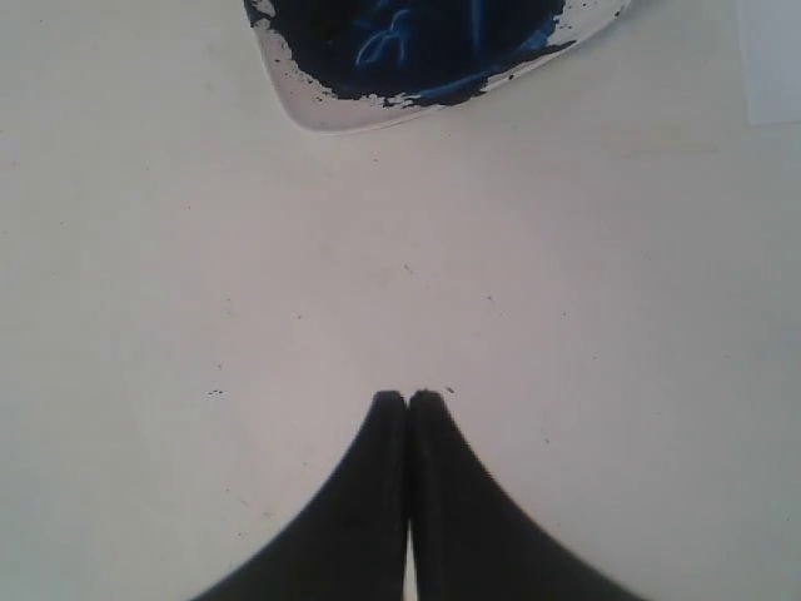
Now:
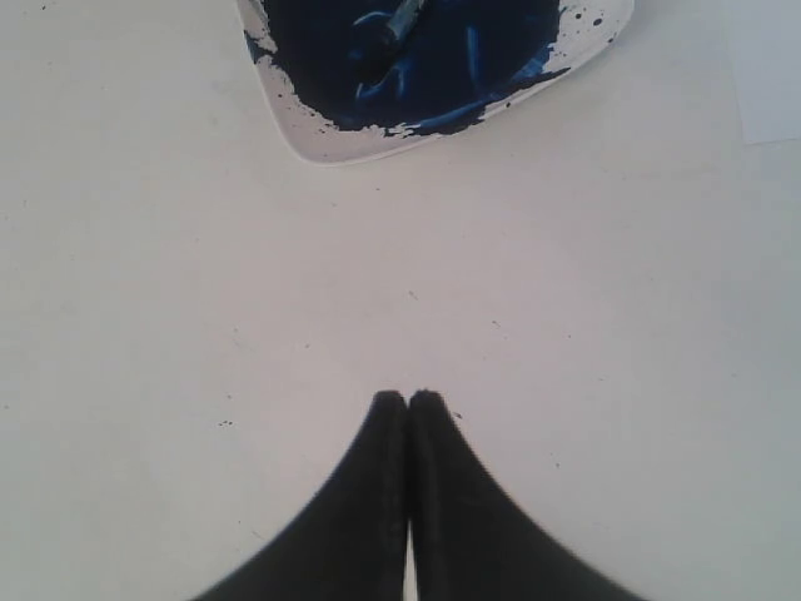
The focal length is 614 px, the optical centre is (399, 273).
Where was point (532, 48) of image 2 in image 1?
[538, 19]
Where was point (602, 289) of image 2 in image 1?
[599, 268]
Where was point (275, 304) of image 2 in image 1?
[269, 275]
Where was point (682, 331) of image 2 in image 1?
[678, 311]
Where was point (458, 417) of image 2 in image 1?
[452, 398]
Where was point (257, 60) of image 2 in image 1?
[254, 23]
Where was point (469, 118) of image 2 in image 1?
[471, 90]
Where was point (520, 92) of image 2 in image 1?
[523, 64]
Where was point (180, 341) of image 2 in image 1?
[171, 309]
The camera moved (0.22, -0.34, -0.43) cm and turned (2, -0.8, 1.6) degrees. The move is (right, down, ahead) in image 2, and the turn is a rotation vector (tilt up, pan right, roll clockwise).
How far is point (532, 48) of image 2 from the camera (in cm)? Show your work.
Same point in image 1: (538, 19)
Lens distortion: small
Corrected for the turn = (538, 19) rotated by (-2, 0.8, -1.6) degrees = (538, 39)
Disparity in y = 39 - 48 = -9 px, too small to triangulate
Estimated depth ~ 39.2 cm
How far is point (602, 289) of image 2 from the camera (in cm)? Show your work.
Same point in image 1: (599, 268)
Lens distortion: small
Corrected for the turn = (599, 268) rotated by (-2, 0.8, -1.6) degrees = (609, 284)
Disparity in x = 609 - 602 = 7 px, too small to triangulate
Estimated depth ~ 35.9 cm
